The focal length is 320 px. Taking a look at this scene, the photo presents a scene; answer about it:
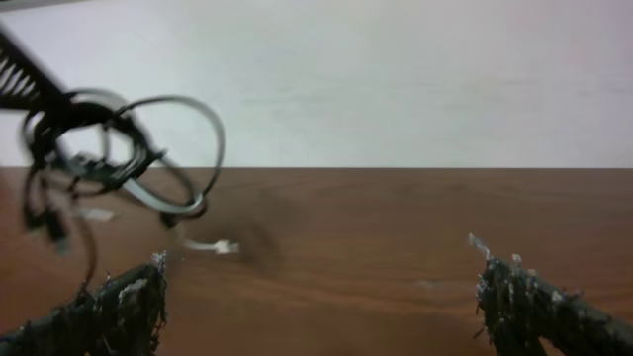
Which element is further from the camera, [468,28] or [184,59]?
[184,59]

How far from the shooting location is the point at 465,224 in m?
0.439

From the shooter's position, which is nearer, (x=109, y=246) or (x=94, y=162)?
(x=94, y=162)

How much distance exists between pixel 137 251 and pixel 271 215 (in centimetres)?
19.7

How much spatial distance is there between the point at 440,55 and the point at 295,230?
0.369 meters

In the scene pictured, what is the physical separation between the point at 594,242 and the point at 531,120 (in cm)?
23.6

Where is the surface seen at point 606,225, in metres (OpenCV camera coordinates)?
(0.377, 0.064, 0.408)

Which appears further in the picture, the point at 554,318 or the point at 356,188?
the point at 356,188

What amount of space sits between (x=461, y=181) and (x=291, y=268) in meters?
0.339

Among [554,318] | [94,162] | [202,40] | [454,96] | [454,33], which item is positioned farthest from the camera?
[202,40]

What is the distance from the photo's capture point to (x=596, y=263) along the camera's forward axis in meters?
0.352

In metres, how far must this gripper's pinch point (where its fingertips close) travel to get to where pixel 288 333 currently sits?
0.246

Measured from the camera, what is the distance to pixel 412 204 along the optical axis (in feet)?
1.635

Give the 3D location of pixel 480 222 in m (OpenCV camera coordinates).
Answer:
(0.230, 0.063, 0.440)

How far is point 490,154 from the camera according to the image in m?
0.577

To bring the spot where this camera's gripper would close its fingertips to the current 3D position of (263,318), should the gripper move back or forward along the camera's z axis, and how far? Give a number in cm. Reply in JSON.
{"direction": "forward", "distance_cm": 23.4}

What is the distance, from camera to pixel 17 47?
0.216 metres

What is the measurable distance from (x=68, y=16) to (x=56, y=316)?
79.1 cm

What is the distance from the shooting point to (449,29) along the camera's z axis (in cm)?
50.6

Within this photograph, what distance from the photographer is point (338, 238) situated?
0.437 meters

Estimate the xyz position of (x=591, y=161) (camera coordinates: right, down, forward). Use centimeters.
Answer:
(48.0, -2.5, 54.7)

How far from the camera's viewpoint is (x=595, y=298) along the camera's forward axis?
0.311m

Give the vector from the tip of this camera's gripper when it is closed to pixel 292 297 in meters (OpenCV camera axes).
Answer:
(-0.023, 0.098, 0.256)

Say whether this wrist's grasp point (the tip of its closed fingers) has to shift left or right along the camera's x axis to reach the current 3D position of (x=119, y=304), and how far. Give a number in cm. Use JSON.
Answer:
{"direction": "left", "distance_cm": 4.7}

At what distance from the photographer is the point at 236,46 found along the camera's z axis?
0.586 m

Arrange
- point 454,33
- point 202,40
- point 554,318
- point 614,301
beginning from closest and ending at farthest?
point 554,318 < point 614,301 < point 454,33 < point 202,40

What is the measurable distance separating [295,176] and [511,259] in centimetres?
38.3
